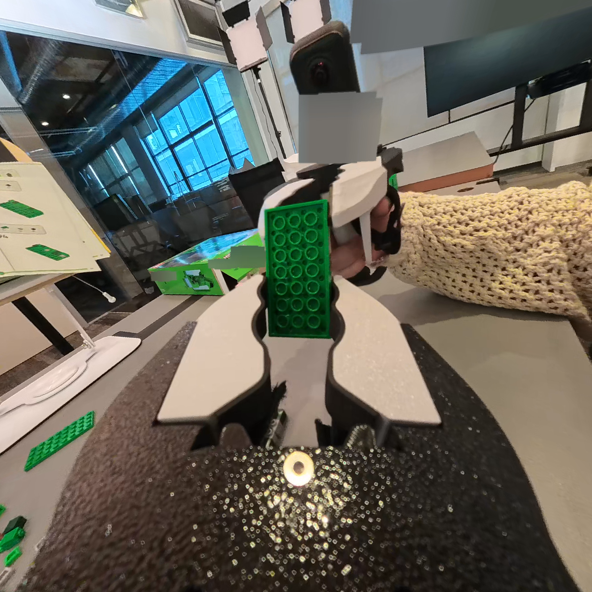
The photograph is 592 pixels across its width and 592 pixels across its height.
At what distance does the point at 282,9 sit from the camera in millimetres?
1600

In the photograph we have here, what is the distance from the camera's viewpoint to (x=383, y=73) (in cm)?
314.0

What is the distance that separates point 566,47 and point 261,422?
2875mm

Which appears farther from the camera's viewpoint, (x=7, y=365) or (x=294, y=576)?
(x=7, y=365)

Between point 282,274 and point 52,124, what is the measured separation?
5.520m

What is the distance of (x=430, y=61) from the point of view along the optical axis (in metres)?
1.981

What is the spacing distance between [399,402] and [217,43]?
4.651 meters

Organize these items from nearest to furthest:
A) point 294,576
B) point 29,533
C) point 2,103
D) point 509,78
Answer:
point 294,576
point 29,533
point 509,78
point 2,103

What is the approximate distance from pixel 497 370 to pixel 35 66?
457.3 cm

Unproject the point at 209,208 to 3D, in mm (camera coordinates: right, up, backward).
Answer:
(-1398, 1423, -4028)

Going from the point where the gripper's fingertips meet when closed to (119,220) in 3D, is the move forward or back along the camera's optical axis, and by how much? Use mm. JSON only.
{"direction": "forward", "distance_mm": 3890}

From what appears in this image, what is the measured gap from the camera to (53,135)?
3615mm

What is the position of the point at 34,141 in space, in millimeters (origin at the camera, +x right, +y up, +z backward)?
(-2768, 1627, -2624)

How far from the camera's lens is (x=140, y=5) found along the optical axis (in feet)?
8.209

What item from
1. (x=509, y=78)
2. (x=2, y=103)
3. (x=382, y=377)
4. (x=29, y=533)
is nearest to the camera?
(x=382, y=377)

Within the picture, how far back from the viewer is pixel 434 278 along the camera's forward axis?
26.5 cm

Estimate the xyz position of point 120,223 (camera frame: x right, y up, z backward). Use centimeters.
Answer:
(-283.1, 117.1, -400.4)

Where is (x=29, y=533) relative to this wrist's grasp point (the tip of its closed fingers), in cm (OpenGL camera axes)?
(-21.5, -20.0, -5.6)

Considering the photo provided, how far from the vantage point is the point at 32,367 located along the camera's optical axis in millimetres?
2526

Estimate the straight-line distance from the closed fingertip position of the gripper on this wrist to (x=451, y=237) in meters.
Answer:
0.183

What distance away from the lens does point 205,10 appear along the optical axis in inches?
120.93

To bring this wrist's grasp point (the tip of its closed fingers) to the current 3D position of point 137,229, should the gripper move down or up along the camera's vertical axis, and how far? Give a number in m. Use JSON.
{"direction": "up", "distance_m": 1.000}

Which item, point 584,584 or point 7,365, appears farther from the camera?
point 7,365

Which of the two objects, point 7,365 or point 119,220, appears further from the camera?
point 119,220

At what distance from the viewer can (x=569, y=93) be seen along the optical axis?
234.3 centimetres

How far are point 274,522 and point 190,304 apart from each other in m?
0.544

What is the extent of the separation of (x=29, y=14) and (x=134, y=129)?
2.887 metres
